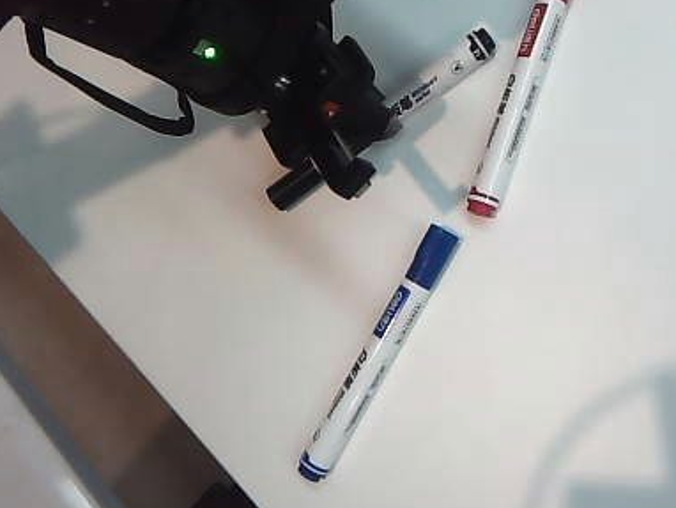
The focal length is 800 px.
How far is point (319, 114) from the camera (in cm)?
33.6
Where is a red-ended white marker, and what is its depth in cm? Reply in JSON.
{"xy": [537, 48], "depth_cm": 39.9}
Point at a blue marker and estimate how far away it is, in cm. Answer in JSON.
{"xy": [437, 246], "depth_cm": 40.1}
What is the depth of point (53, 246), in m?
0.49
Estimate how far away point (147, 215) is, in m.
0.47
